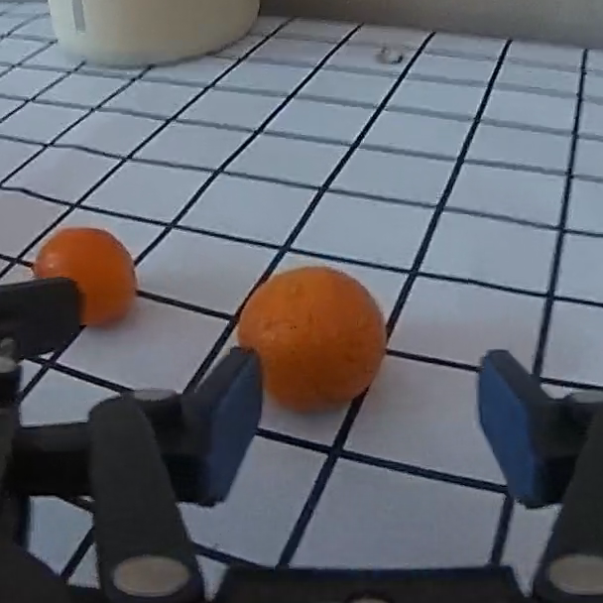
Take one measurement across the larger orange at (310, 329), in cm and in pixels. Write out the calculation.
Real size: about 4.0 cm
Edges: (276, 271), (352, 400)
Size in pixels = sqrt((352 - 276)^2 + (400 - 271)^2) = 150 px
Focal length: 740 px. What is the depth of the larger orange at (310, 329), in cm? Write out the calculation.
Distance from the camera = focal length * real size / size in pixels = 740 * 4.0 / 150 = 19.7 cm
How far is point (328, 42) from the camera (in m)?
0.441
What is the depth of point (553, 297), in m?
0.241
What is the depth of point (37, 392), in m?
0.202
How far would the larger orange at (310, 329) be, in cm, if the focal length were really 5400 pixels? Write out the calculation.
Distance from the camera = focal length * real size / size in pixels = 5400 * 4.0 / 150 = 144.0 cm
